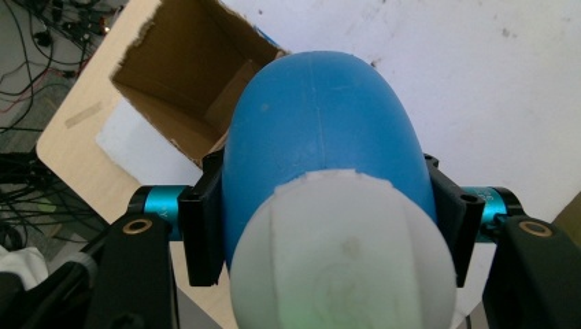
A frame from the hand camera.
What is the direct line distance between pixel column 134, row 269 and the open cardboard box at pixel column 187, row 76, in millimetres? 252 millimetres
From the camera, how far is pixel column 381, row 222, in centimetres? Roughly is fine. 6 centimetres
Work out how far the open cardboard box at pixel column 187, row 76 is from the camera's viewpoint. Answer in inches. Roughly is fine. 11 inches
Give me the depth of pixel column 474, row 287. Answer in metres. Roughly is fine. 0.32 metres
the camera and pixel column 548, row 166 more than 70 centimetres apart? no
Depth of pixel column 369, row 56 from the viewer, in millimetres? 353 millimetres
